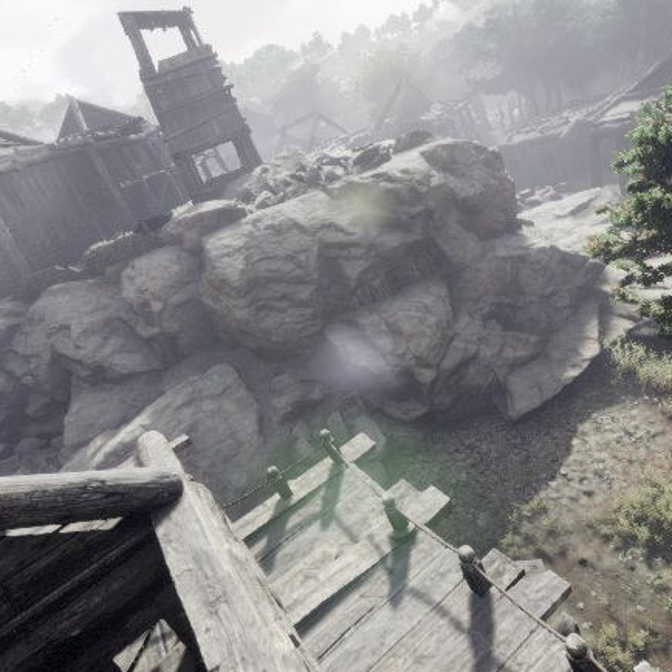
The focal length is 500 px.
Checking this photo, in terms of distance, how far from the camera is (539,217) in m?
20.8

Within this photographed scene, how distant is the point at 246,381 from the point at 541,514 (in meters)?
8.80

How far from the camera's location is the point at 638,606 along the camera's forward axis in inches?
333

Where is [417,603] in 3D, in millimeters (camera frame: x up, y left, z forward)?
(-3386, -1069, 6872)

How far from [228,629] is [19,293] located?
20.5 meters

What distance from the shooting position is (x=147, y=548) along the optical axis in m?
5.45

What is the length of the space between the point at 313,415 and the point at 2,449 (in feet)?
36.6

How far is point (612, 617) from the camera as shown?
8.48m

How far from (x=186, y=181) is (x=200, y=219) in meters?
8.07

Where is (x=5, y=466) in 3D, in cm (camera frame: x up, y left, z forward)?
(-396, 1037, 1677)

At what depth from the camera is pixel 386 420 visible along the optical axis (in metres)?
13.7

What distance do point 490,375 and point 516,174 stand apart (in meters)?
23.0

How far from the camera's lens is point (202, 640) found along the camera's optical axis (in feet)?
12.6

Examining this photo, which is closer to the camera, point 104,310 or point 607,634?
point 607,634

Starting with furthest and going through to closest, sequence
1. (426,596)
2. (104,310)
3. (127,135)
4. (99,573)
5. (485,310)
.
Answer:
(127,135)
(104,310)
(485,310)
(426,596)
(99,573)

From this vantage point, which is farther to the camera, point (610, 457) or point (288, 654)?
point (610, 457)

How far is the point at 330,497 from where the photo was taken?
926 cm

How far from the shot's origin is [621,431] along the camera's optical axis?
11585 millimetres

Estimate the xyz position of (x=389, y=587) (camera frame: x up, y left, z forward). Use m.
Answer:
(-3.35, -0.74, 7.20)

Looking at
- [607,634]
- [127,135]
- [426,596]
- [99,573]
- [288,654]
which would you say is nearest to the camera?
[288,654]

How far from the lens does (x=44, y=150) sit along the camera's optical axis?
2423cm

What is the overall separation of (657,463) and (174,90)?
73.8 ft

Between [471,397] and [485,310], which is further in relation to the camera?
[485,310]
